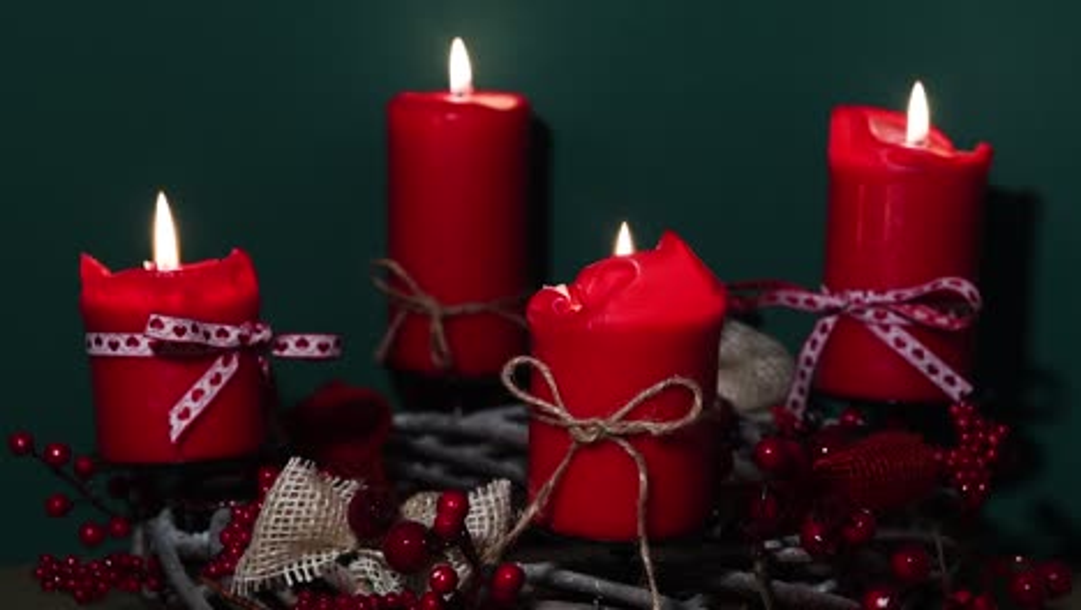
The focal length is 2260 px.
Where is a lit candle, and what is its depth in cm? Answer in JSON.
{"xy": [458, 218], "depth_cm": 90.8}
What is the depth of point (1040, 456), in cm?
95.6
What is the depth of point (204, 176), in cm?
95.3
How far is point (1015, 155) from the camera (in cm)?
93.9
